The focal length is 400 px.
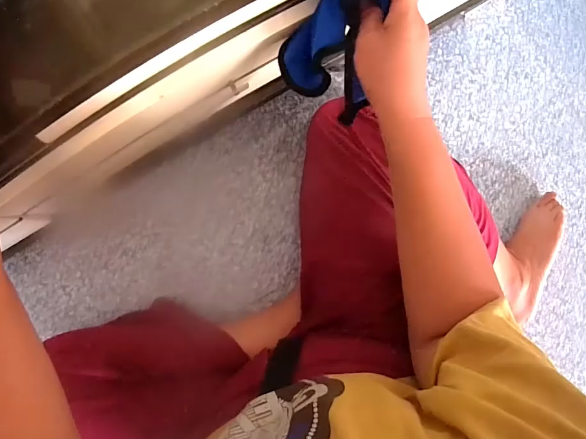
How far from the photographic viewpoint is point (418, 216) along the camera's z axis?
33.1 centimetres

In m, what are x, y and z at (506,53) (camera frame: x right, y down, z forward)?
(0.472, -0.322, 0.690)

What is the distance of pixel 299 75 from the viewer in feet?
1.233

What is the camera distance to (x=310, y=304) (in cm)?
52.3

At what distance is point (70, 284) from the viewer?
583 millimetres

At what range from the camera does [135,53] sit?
26.3cm

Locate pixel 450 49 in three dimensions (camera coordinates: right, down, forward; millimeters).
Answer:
(322, -307, 669)

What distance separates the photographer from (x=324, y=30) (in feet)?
1.084

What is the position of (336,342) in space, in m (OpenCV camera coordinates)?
(0.058, 0.143, 0.458)

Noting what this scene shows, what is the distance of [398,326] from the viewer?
463mm

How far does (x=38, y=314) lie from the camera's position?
57.4 cm

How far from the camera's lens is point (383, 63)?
0.307 meters
